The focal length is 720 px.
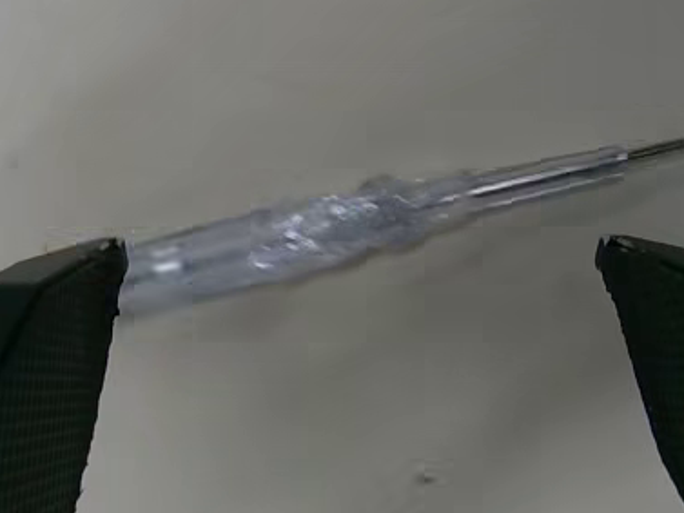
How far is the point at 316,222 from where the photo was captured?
0.457 feet

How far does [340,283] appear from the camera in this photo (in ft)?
0.464

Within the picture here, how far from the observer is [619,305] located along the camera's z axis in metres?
0.101

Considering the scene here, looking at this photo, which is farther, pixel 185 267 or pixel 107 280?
pixel 185 267

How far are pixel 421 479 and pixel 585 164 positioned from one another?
65 mm

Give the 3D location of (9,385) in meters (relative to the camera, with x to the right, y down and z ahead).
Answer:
(-0.030, 0.012, 0.065)

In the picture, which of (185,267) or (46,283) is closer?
(46,283)

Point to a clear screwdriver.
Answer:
(327,227)

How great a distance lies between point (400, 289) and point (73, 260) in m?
0.069

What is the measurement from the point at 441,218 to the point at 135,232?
62 mm

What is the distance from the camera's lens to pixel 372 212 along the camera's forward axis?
137 millimetres

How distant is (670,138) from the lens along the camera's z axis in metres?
0.125

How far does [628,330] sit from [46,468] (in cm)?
7.5

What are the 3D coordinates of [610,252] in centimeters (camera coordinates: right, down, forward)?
(3.8, -0.1, 10.2)

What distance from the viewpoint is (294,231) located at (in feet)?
0.461

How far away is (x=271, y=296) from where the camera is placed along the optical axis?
144mm

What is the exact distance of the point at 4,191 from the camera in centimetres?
15.0
